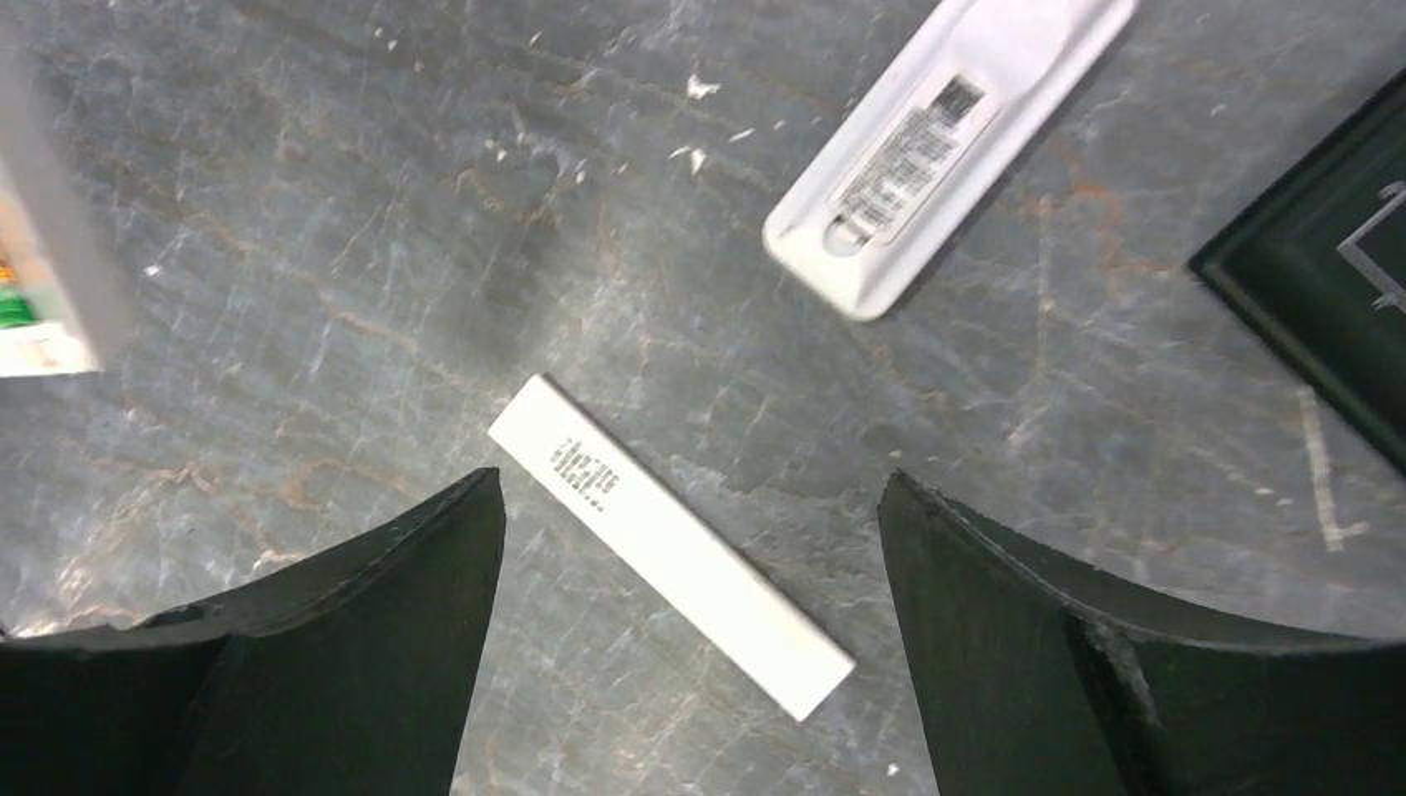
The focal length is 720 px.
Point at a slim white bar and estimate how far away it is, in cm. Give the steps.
Pixel: (685, 563)
Edges: (512, 401), (828, 692)
Size in the image = √((828 - 512)² + (692 - 401)²) = 430 px
Real size ≈ 15.0 cm
Depth = focal length · real size / size in the image = 720 · 15.0 / 430 = 25.1 cm
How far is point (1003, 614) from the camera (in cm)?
8.9
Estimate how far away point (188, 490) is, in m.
0.283
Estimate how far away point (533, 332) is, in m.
0.260
